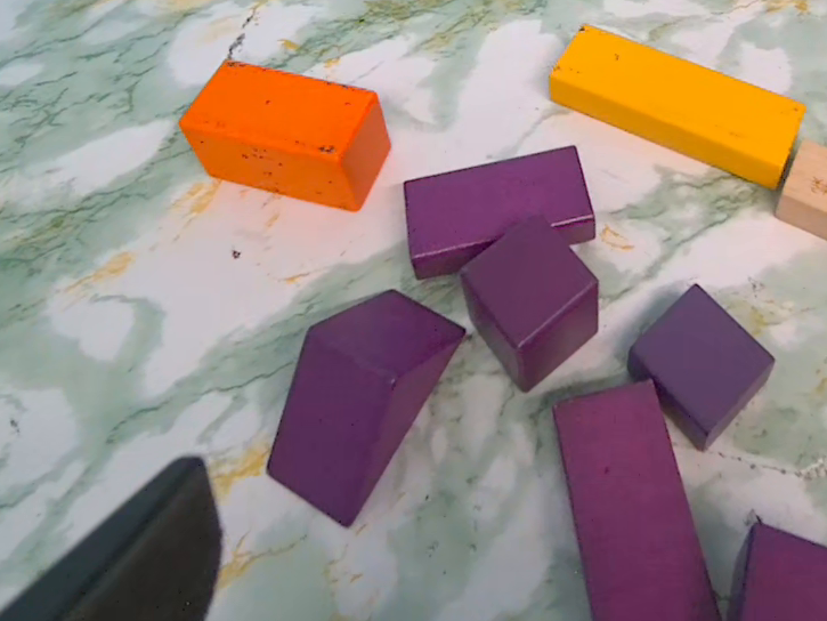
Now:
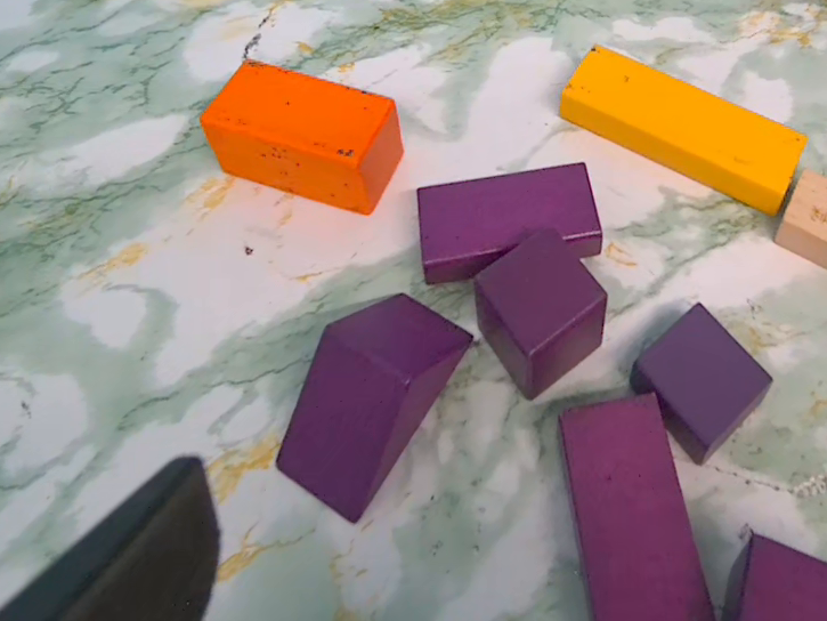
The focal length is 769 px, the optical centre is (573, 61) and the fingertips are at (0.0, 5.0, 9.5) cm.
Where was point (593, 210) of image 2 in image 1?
[585, 194]
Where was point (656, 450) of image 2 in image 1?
[655, 438]
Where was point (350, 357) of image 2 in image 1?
[334, 359]
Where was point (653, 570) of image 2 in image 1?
[653, 563]
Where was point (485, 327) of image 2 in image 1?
[476, 320]
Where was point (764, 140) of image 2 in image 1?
[762, 112]
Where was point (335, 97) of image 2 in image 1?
[316, 94]
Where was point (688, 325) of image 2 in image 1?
[685, 308]
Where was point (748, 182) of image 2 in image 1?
[746, 156]
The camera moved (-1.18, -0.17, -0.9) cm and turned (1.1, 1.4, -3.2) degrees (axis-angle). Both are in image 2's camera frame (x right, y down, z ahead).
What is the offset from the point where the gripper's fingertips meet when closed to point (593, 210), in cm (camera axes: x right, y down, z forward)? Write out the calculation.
Match in image 1: (585, 194)
Lens distortion: small
Corrected for the turn = (585, 194) rotated by (-1.1, -1.4, 3.2) degrees = (558, 209)
Disparity in x = 558 - 593 = -35 px
Pixels from centre = 558 - 573 = -15 px
Depth = (focal length * move right - pixels from centre * move ahead) / disparity = (769 * (-1.18) - (-15) * (-0.9)) / (-35) = (-907.42 - 13.5) / (-35) = -920.92 / (-35) = 26.3 cm
Right of the camera ~ 0.7 cm
Down from the camera ~ 4.8 cm
From the fingertips = (right, down, depth) - fingertips = (0.7, 4.8, 26.3) - (0.0, 5.0, 9.5) = (0.7, -0.2, 16.8) cm
Between the fingers? no
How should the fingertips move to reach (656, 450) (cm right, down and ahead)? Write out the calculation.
Match in image 1: (655, 438)
Lens distortion: small
Corrected for the turn = (655, 438) rotated by (-1.1, -1.4, 3.2) degrees = (615, 459)
Disparity in x = 615 - 656 = -41 px
Pixels from centre = 615 - 573 = 42 px
Depth = (focal length * move right - pixels from centre * move ahead) / disparity = (769 * (-1.18) - 42 * (-0.9)) / (-41) = (-907.42 - (-37.8)) / (-41) = -869.62 / (-41) = 21.2 cm
Right of the camera ~ 2.3 cm
Down from the camera ~ 10.1 cm
From the fingertips = (right, down, depth) - fingertips = (2.3, 10.1, 21.2) - (0.0, 5.0, 9.5) = (2.3, 5.1, 11.7) cm
Between the fingers? no
